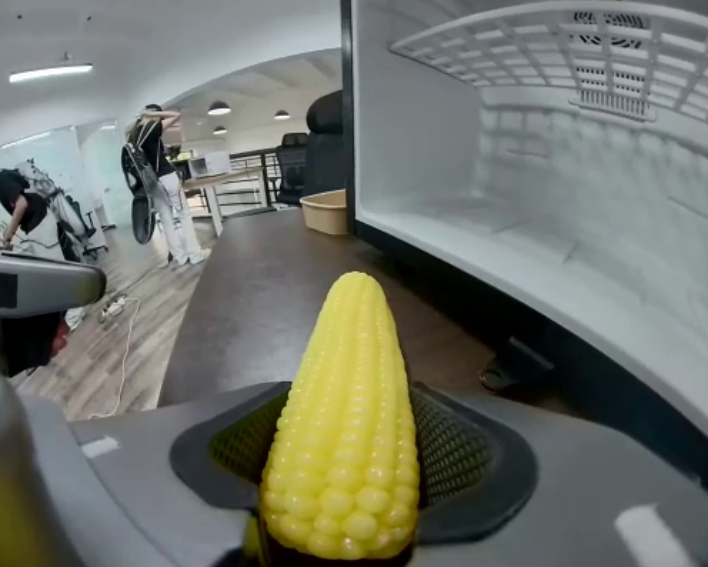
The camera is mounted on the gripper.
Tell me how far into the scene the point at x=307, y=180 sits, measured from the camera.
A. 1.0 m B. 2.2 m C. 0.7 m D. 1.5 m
A. 1.0 m
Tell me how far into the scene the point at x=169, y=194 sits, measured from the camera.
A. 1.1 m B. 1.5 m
B. 1.5 m
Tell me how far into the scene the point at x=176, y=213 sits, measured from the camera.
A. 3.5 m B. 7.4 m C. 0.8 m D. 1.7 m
D. 1.7 m
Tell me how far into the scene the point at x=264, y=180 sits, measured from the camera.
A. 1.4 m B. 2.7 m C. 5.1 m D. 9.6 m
B. 2.7 m
